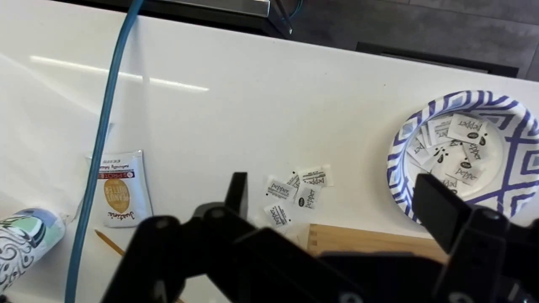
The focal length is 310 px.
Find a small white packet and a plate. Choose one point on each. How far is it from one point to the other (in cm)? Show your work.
Small white packet: pixel (466, 127), depth ≈ 32.4 cm
Plate: pixel (506, 188), depth ≈ 32.2 cm
Gap in the image plane ≈ 7.5 cm
Depth gap = 32.4 - 32.2 = 0.2 cm
Total distance = √(gap in the image plane² + depth gap²) = √(7.5² + 0.2²) = 7.5 cm
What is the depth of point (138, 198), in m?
0.393
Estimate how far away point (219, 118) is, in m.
0.360
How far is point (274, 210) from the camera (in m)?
0.384
